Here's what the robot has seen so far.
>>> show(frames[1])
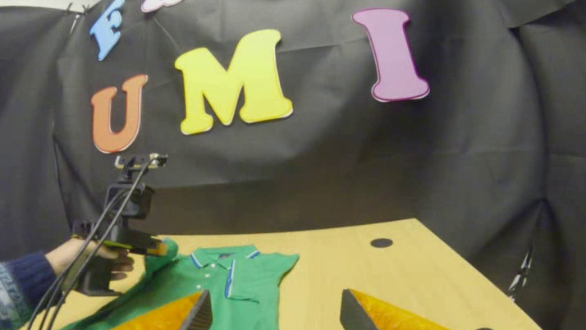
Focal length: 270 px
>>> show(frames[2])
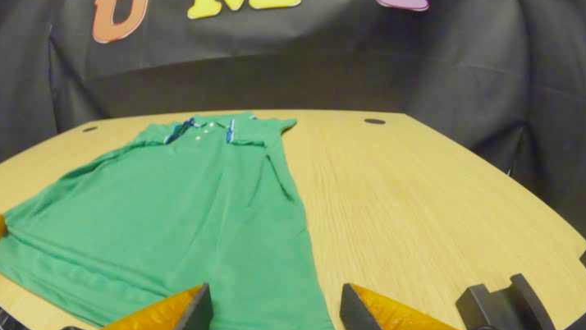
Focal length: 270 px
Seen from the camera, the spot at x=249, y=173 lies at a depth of 13 inches.
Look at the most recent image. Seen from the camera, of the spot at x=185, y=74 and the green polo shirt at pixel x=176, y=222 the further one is the spot at x=185, y=74.
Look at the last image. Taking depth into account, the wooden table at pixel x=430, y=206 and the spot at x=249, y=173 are 9 inches apart.
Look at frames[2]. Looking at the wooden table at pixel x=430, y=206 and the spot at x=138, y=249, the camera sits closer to the spot at x=138, y=249.
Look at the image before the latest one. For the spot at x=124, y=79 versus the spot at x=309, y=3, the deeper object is the spot at x=124, y=79.
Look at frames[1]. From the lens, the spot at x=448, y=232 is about 24 inches away.
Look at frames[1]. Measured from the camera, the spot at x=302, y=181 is 27 inches away.
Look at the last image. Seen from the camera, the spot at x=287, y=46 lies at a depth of 26 inches.
